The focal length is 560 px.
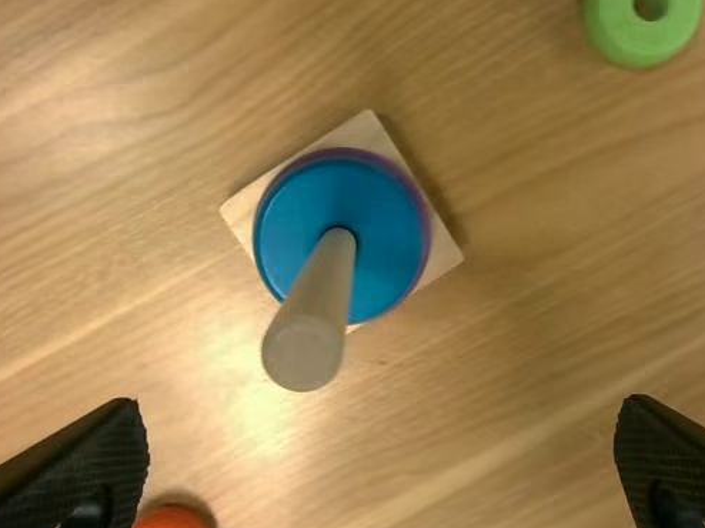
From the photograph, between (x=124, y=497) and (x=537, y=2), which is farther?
(x=537, y=2)

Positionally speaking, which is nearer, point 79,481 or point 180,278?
point 79,481

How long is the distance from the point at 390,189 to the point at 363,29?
0.096 meters

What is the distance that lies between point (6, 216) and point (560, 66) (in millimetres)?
280

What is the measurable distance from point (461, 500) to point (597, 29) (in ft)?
0.813

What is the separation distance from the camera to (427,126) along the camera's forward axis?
269 millimetres

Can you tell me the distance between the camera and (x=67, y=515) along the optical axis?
6.6 centimetres

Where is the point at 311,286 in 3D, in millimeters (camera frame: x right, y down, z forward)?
(-9, 5, 126)

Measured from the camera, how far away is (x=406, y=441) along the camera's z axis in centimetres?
29.6

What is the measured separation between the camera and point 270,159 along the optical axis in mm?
272

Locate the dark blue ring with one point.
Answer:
(288, 223)

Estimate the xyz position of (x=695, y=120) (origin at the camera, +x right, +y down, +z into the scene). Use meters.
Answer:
(0.172, -0.072, 0.268)

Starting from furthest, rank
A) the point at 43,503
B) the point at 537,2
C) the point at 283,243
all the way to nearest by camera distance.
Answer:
the point at 537,2 → the point at 283,243 → the point at 43,503

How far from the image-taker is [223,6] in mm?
260

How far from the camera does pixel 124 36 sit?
0.860 feet

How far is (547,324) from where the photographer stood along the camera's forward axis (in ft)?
0.938

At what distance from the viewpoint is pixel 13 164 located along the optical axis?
0.272 meters

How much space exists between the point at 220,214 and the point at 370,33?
114 millimetres
